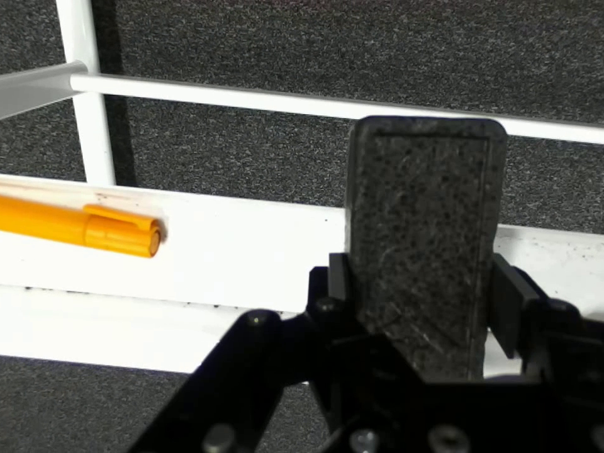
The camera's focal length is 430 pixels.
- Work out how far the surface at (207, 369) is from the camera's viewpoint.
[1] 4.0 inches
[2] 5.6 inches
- [1] 4.0 inches
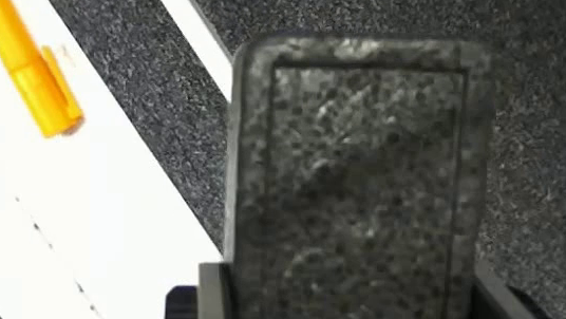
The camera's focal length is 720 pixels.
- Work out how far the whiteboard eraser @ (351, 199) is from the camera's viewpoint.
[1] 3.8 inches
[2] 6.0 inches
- [2] 6.0 inches
